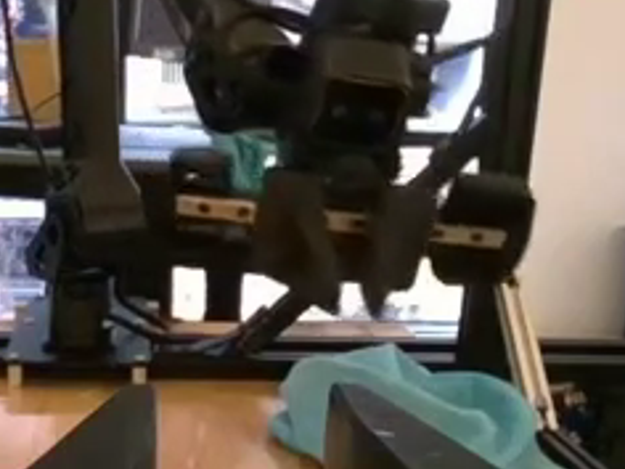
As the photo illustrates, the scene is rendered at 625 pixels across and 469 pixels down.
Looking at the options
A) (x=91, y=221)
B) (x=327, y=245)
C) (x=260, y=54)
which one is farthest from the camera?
(x=91, y=221)

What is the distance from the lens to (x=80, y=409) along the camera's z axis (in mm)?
651

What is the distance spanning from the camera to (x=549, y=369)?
0.799m

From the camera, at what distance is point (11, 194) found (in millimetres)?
1167

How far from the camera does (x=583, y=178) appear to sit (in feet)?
11.235

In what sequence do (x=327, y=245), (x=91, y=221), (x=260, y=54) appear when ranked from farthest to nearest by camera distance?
(x=91, y=221) → (x=260, y=54) → (x=327, y=245)

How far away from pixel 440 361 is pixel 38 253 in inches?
14.89

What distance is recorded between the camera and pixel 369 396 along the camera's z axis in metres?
0.104

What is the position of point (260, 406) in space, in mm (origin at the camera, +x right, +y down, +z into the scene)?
(-44, 139, 691)

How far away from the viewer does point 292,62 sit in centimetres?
52.4

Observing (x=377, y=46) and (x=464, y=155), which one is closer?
(x=377, y=46)

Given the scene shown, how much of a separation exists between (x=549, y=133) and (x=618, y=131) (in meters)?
0.254

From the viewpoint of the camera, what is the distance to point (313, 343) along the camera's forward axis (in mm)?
810

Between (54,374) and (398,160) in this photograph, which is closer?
(398,160)

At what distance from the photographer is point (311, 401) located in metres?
0.628

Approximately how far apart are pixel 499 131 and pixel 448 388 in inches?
9.59

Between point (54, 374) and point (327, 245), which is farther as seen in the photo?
point (54, 374)

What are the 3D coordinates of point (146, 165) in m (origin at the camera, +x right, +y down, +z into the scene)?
(-0.145, -0.060, 0.737)

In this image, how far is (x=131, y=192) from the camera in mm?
709

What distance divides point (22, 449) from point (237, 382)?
0.219 meters

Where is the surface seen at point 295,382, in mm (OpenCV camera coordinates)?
(-15, 113, 654)

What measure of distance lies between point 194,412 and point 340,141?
0.967ft

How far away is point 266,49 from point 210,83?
4.7 centimetres
